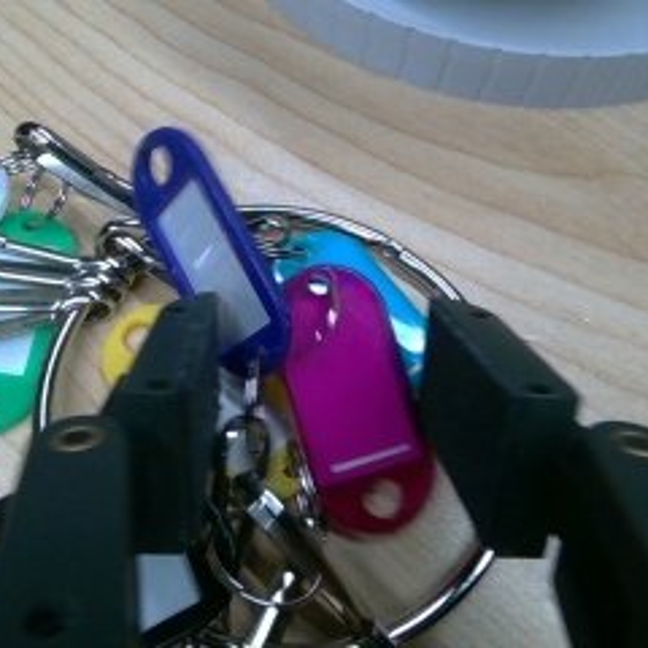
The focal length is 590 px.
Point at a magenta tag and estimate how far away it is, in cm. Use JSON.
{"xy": [349, 387], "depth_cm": 10.3}
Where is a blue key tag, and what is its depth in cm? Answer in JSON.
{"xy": [193, 222], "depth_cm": 9.7}
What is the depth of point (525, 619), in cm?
9.6
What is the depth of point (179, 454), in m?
0.068
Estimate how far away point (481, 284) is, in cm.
12.3
